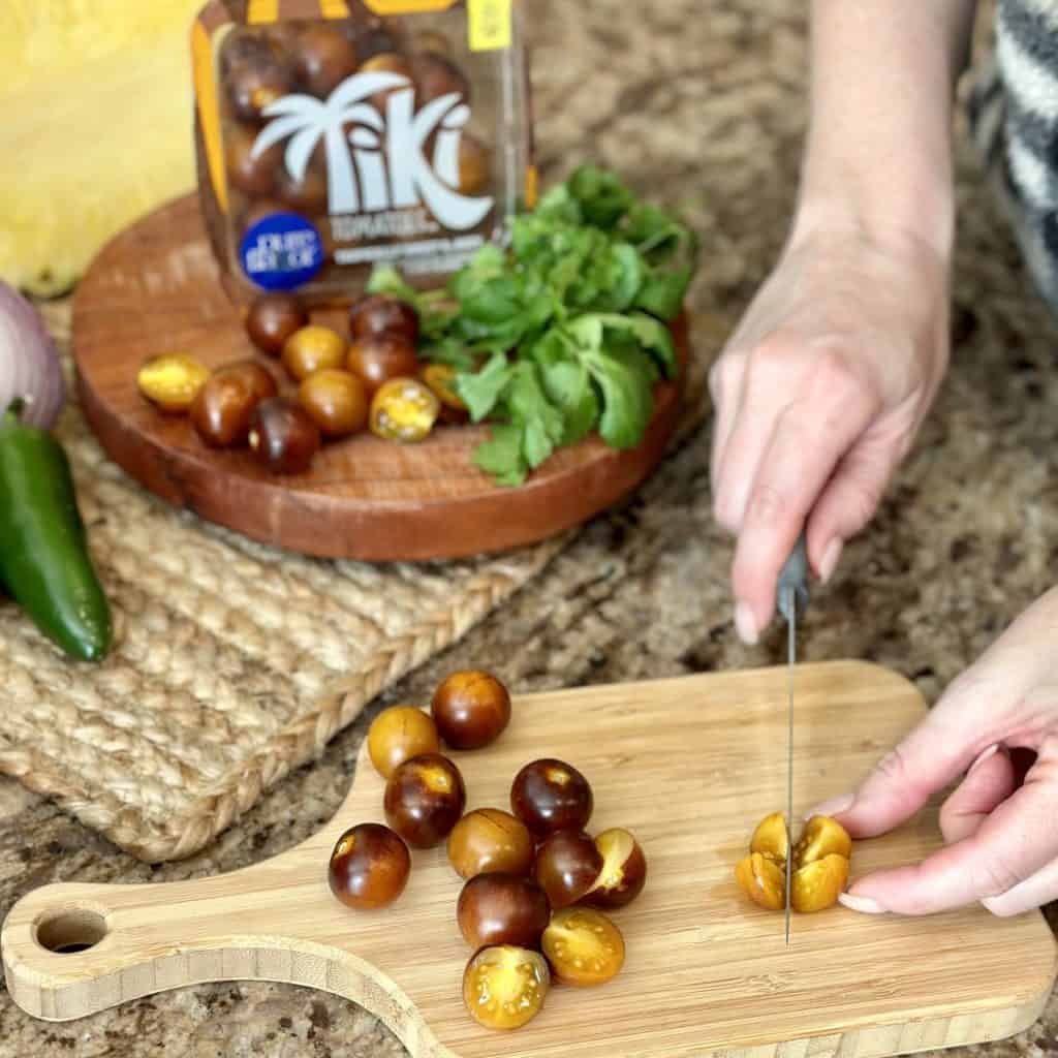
The cilantro bunch width? Use m.
Answer: 0.121 m
Can you tell whether the pile of tomatoes at pixel x=493, y=854 is broader than 0.21 m?
Answer: no
How wide does the hand have to open to take the brown cherry tomato at pixel x=804, y=869? Use m.
Answer: 0.037 m
As seen in the photo, which lies farther from the camera: the round wooden serving board at pixel x=348, y=471 or the pile of tomatoes at pixel x=493, y=854?
Answer: the round wooden serving board
Any idea how wide the cherry tomato at pixel x=425, y=799 is? Use m.
Answer: 0.031 m
What's the distance to the cherry tomato at pixel x=425, y=799 from the camera position? Use m.
Answer: 0.781 m
